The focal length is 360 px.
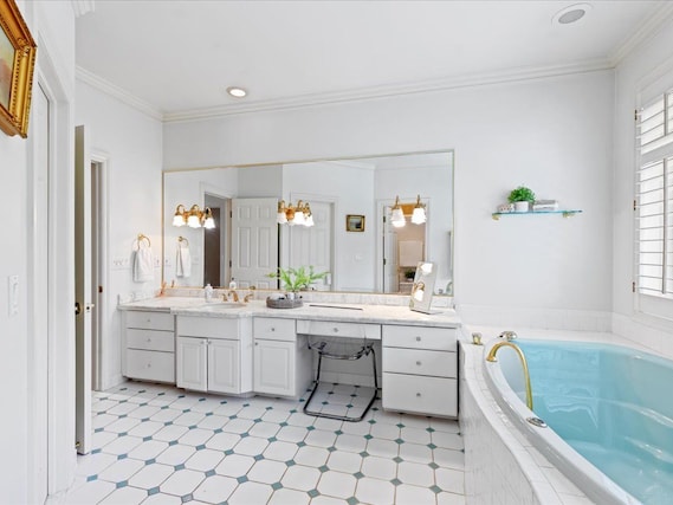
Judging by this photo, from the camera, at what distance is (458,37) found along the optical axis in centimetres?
238

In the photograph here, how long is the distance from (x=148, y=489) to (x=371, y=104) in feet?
10.1

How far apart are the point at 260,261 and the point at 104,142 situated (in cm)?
162

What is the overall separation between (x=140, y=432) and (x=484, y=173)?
10.2ft

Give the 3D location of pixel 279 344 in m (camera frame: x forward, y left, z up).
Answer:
(2.83, 0.45, -0.72)

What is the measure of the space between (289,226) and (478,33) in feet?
6.65

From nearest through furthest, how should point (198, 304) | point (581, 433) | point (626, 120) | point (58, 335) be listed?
point (58, 335) < point (581, 433) < point (626, 120) < point (198, 304)

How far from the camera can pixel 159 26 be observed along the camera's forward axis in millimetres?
2209

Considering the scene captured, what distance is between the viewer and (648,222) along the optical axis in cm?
233

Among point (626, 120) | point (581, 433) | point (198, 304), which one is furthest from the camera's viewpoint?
point (198, 304)

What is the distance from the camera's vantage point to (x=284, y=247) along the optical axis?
3357 millimetres

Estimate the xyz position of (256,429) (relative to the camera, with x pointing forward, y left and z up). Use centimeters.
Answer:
(242, 54, -119)

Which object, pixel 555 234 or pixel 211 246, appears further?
pixel 211 246

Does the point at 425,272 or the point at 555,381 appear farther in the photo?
the point at 425,272

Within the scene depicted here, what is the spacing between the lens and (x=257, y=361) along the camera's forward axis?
286 centimetres

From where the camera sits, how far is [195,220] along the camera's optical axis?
3530 millimetres

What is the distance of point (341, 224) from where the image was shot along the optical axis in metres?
3.25

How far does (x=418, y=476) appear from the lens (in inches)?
77.8

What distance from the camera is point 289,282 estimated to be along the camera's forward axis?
3.21m

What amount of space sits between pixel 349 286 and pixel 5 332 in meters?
2.52

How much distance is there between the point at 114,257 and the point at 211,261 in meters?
0.84

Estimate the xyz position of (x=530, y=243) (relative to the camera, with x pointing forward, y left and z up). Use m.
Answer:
(2.86, -1.48, 0.07)

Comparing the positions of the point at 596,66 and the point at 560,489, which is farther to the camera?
the point at 596,66
